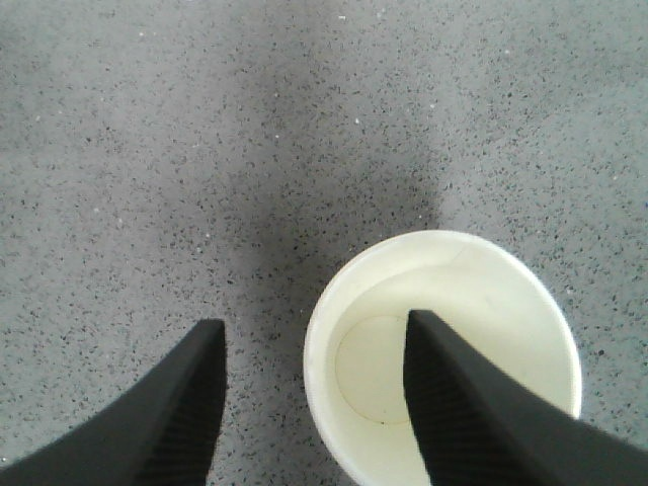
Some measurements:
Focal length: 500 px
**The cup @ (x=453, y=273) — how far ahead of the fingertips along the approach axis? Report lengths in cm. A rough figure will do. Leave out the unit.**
7

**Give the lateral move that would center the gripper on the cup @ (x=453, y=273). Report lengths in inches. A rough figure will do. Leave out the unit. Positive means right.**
+2

